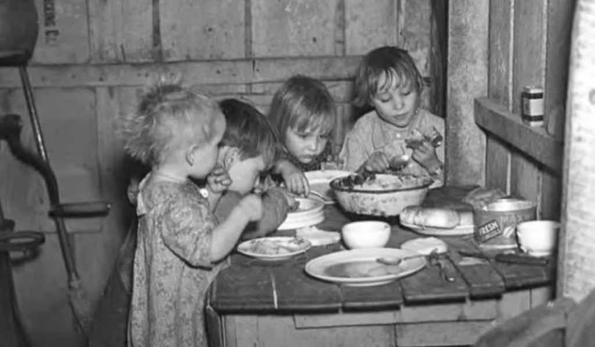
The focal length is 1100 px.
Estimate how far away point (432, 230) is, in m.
2.97
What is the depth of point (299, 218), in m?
3.24
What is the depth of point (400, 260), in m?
2.63
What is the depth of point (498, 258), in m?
2.61
